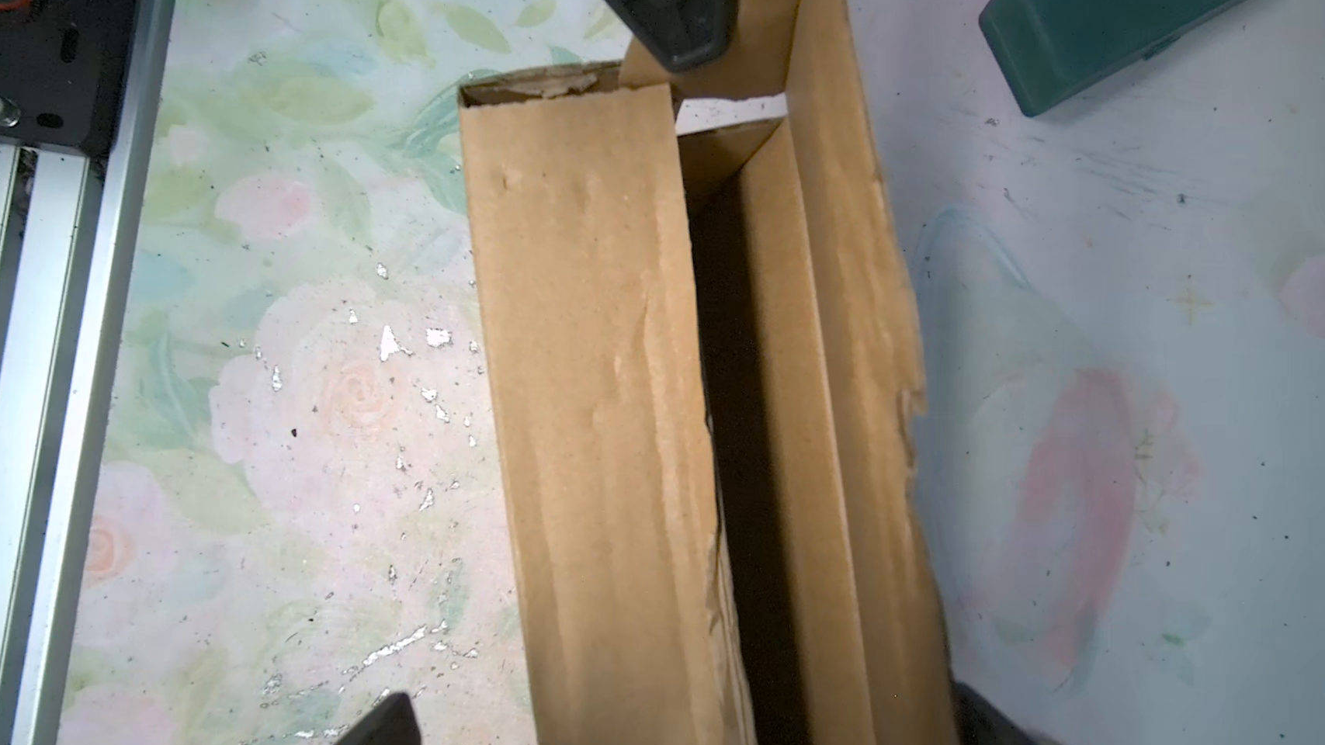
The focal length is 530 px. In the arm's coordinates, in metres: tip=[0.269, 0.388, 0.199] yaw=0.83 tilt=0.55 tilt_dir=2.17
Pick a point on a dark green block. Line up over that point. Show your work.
Dark green block: at (1107, 1)
Spot straight below the gripper: (647, 670)
Gap right in the image ≈ 0.276 m
Gap up in the image ≈ 0.285 m
Image right, in the arm's axes = (cos(yaw), sin(yaw)) = (cos(0.83), sin(0.83)) = (0.675, 0.738)
Image up, in the arm's axes = (-sin(yaw), cos(yaw)) = (-0.738, 0.675)
Move = gap right × image right + gap up × image up = 0.276 × (0.675, 0.738) + 0.285 × (-0.738, 0.675) = (-0.024, 0.396) m
New position = tip + move = (0.269, 0.388) + (-0.024, 0.396) = (0.245, 0.784) m
Length of the move = √((-0.024)² + 0.396²) = 0.397 m
Lined up already (within 0.02 m)? 0.397 ≥ 0.02, so no
